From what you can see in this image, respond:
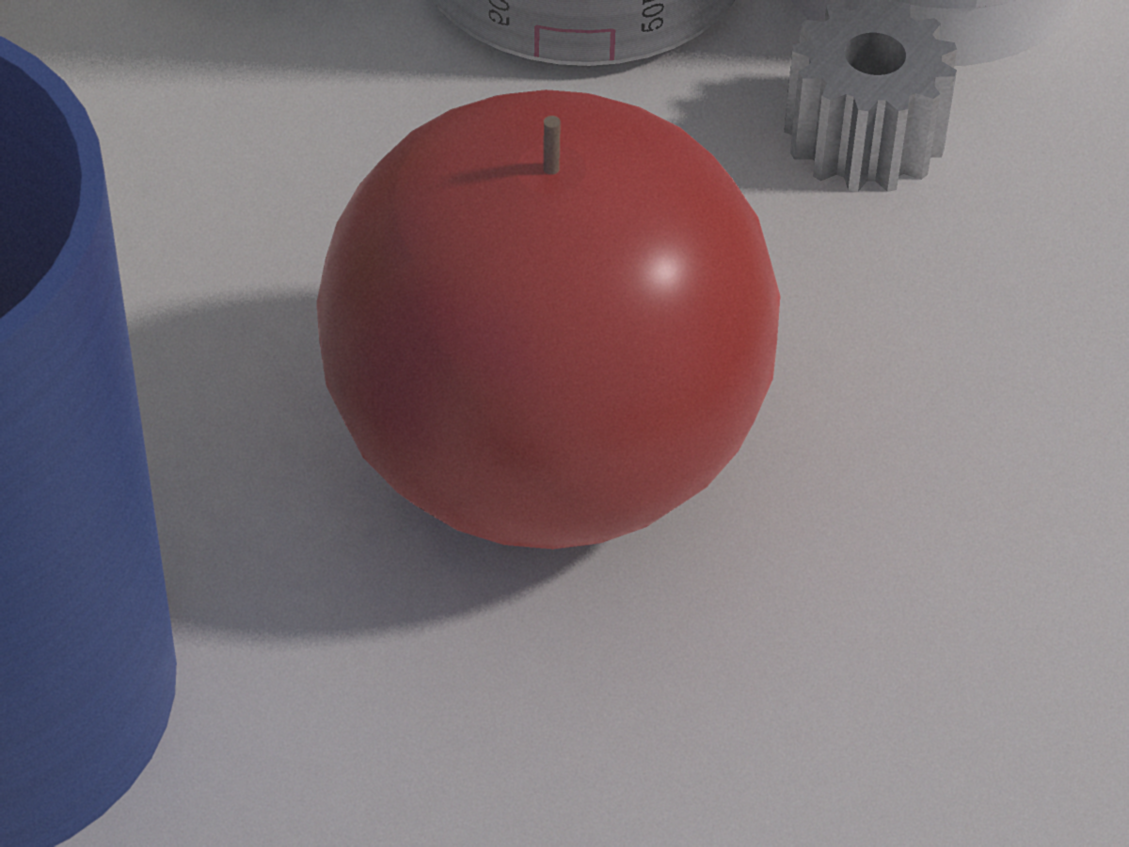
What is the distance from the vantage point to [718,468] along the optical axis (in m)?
0.479

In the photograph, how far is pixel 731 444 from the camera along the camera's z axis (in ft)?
1.561

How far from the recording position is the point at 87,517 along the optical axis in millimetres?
417

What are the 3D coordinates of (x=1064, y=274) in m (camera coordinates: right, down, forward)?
(0.091, -0.027, 0.542)

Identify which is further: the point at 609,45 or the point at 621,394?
the point at 609,45

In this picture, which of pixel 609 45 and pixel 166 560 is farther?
pixel 609 45

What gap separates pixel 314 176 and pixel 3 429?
174 mm

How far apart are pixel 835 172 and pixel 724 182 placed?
86 mm

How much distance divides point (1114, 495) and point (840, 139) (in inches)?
3.44

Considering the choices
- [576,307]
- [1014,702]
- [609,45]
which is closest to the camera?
[576,307]

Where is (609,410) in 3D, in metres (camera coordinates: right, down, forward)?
(0.007, -0.002, 0.454)

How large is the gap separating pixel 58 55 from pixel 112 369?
0.180 m

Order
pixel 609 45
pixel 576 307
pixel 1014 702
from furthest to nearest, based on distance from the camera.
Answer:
pixel 609 45 > pixel 1014 702 > pixel 576 307

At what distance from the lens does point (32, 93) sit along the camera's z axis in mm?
412

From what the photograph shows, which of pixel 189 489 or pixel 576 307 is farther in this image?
pixel 189 489

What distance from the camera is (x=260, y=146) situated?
0.560 meters

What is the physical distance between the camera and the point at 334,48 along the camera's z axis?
1.893ft

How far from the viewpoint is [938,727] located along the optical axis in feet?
1.572

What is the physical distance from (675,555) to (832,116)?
0.094 m

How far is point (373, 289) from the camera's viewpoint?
0.462 metres

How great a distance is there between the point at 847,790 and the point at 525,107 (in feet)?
0.390

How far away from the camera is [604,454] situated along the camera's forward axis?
45.8 cm

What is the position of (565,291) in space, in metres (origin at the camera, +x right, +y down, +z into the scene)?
(0.000, -0.020, 0.451)
